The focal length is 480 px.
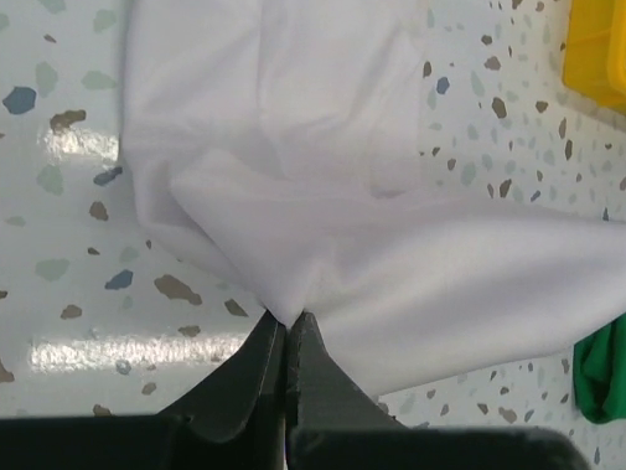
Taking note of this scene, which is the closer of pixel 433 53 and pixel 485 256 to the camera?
pixel 485 256

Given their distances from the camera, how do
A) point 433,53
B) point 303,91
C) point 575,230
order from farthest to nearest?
point 433,53, point 303,91, point 575,230

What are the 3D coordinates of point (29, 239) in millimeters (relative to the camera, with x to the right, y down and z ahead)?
(-144, 3, 244)

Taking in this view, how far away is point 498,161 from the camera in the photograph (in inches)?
16.83

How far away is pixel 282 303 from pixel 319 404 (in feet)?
0.19

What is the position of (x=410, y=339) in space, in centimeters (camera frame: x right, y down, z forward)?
(3.4, 3.6, 16.8)

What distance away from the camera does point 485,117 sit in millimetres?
414

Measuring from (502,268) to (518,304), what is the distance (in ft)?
0.05

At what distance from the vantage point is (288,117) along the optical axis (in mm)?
309

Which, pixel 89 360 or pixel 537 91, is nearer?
pixel 89 360

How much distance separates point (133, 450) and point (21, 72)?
263mm

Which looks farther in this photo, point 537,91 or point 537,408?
point 537,408

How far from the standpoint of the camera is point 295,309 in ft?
0.45

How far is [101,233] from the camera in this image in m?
0.26

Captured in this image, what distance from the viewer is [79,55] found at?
0.25m

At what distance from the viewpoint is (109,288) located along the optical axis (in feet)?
0.87

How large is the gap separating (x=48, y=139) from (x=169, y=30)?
8.9cm

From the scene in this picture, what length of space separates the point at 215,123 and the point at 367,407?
0.770ft

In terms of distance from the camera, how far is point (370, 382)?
16.4cm

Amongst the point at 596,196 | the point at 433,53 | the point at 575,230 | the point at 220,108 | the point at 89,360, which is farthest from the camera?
the point at 596,196

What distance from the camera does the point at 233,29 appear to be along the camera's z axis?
0.29 metres

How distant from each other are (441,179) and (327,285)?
0.889 feet

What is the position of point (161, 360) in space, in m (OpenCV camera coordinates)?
(-0.089, 0.073, 0.282)
